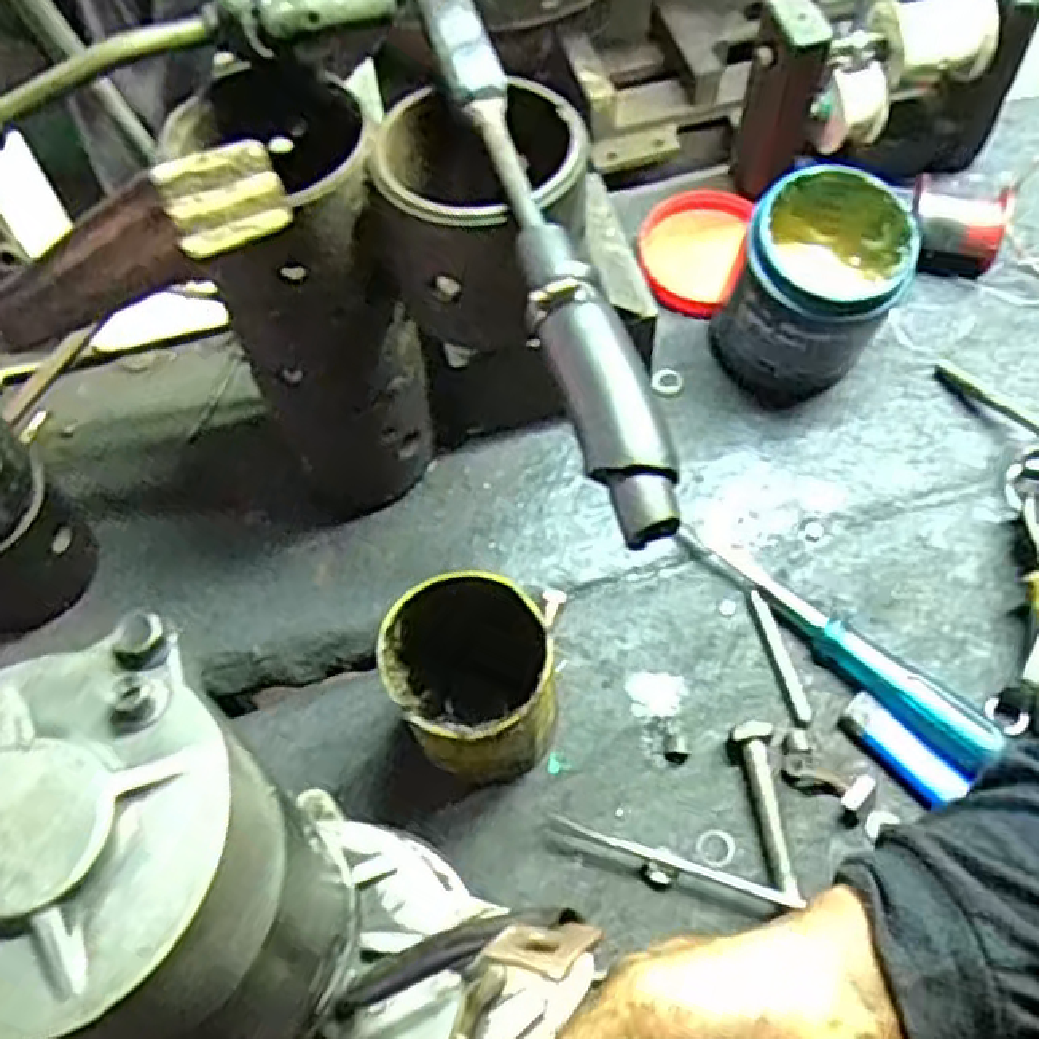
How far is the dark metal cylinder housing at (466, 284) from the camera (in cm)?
44.9
